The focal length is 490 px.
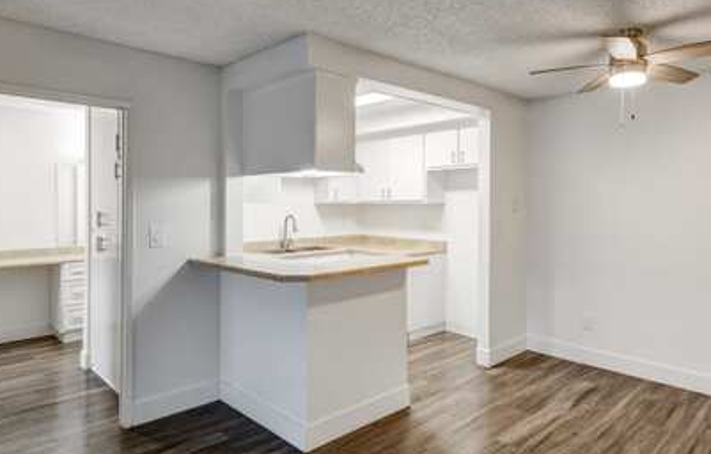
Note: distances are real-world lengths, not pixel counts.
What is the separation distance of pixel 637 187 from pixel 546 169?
852 millimetres

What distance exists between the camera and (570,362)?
420 centimetres

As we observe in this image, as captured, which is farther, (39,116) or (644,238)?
(39,116)

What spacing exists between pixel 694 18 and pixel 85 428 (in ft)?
14.3

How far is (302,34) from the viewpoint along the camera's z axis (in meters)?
2.95

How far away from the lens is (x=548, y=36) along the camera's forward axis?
8.90ft

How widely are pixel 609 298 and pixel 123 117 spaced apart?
390 cm

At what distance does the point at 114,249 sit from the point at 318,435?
1981 millimetres

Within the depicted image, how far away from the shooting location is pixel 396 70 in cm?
339

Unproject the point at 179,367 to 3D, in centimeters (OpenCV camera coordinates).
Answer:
(-115, 94, 374)

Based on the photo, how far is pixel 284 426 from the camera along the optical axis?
321 centimetres

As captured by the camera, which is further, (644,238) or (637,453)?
(644,238)

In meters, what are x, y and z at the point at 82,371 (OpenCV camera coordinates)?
(-2.19, 1.16, 4.66)

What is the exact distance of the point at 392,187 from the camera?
5.75 m

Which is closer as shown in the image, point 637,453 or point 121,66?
point 637,453

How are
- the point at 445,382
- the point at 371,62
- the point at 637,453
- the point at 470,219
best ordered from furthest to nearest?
the point at 470,219, the point at 445,382, the point at 371,62, the point at 637,453

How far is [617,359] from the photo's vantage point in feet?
12.8

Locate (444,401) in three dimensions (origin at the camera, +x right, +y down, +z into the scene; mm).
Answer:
(660, 1233, 3592)

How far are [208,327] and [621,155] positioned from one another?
3.48m

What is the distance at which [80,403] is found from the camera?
3.97 meters

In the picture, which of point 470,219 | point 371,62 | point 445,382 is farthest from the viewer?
point 470,219

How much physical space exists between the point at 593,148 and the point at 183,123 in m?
3.25

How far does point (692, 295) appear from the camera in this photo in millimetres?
3415
